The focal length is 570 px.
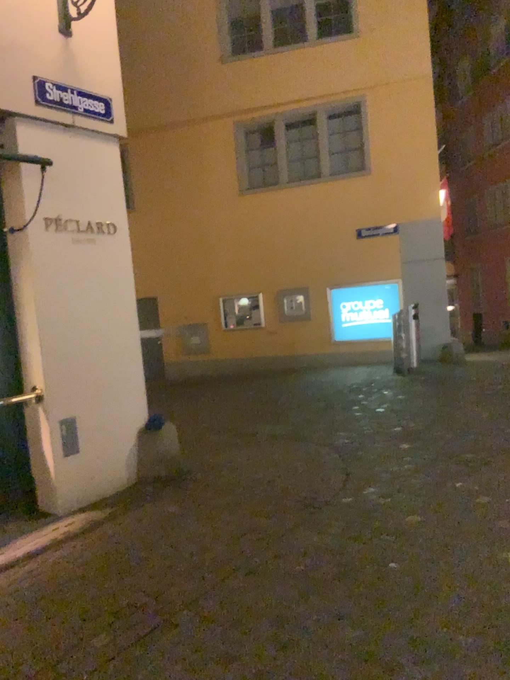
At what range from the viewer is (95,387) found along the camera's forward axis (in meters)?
4.76

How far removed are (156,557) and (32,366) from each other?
1815 mm

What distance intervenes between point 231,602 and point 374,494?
5.40 ft

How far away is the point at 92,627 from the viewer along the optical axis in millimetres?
2832

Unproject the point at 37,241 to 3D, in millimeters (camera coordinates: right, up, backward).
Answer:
(-1669, 700, -4391)

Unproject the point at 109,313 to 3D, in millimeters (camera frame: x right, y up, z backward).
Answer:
(-1241, 164, -4883)

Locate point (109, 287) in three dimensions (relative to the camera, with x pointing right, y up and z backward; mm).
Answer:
(-1240, 391, -4879)

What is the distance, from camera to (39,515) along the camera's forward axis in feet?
14.2

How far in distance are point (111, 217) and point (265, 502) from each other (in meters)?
2.69

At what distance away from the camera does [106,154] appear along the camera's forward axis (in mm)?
4914

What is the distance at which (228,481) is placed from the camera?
15.9 ft

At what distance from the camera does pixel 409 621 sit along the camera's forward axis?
8.41 ft

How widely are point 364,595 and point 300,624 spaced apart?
0.38m

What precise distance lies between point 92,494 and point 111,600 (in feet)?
5.54

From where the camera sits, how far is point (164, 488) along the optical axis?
186 inches

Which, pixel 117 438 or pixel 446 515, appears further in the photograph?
pixel 117 438

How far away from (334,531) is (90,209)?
3164mm

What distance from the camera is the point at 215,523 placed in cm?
397

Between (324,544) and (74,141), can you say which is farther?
(74,141)

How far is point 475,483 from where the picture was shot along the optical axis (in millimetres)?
4188
